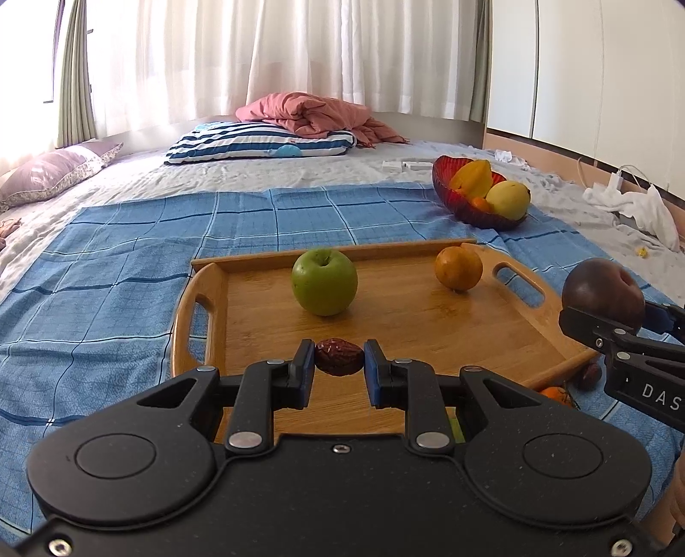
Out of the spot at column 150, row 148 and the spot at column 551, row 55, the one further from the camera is the spot at column 150, row 148.
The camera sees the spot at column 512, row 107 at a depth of 134cm.
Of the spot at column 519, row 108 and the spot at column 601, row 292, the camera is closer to the spot at column 601, row 292.
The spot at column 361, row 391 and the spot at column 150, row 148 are 171cm apart.
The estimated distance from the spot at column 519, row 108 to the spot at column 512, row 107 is 6cm.
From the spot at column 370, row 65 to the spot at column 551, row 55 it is 95cm.
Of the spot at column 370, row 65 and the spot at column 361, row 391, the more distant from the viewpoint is the spot at column 370, row 65.
